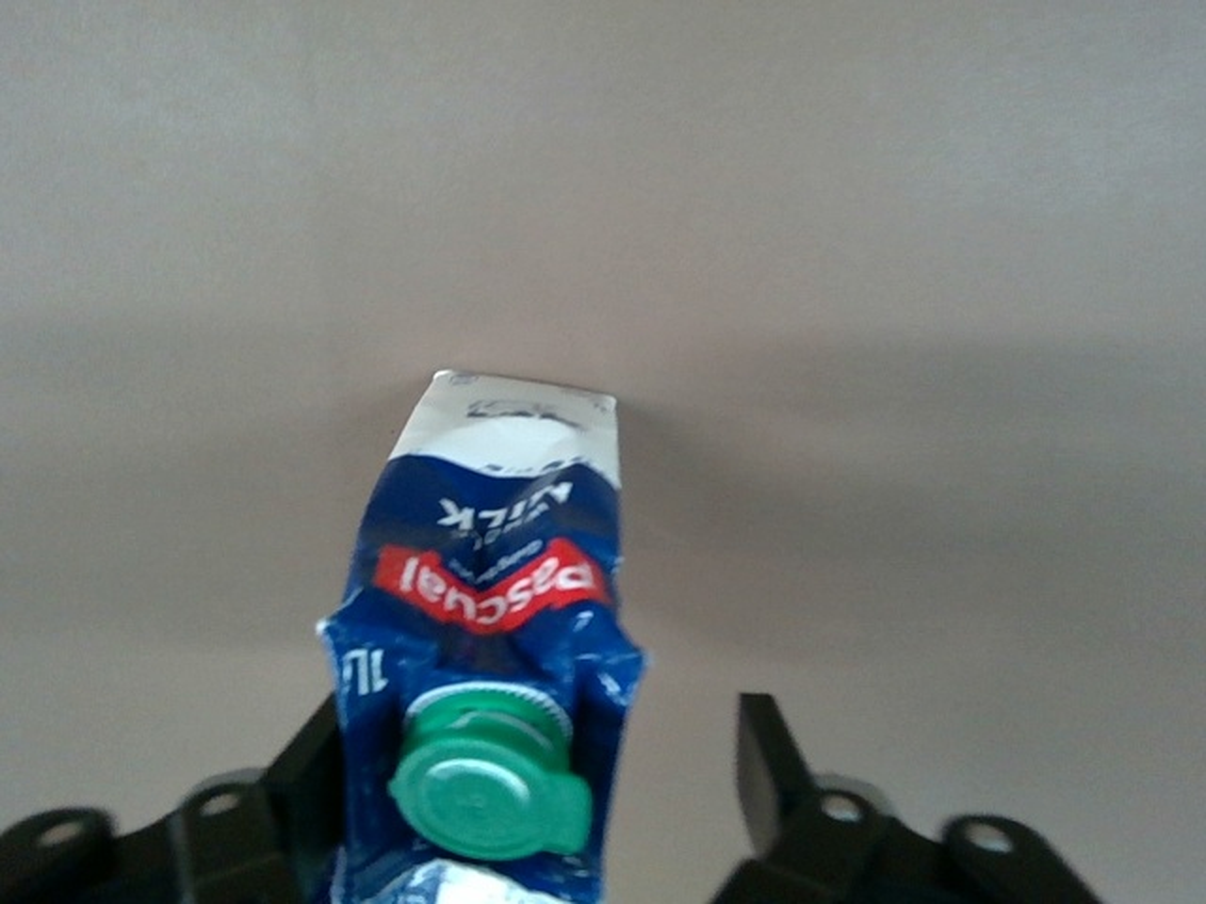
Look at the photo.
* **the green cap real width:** 29 millimeters
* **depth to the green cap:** 121 millimeters
